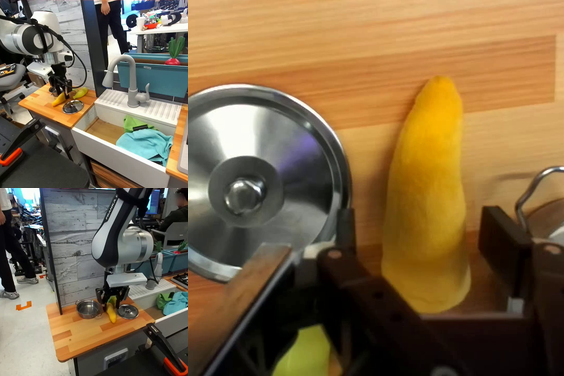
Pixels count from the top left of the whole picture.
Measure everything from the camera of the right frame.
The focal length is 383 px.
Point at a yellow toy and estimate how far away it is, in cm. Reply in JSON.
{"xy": [429, 177], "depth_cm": 16.4}
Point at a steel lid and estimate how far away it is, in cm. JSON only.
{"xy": [196, 157], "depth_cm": 18.2}
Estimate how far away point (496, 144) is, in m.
0.195
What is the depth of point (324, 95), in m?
0.183
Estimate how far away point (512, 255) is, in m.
0.140
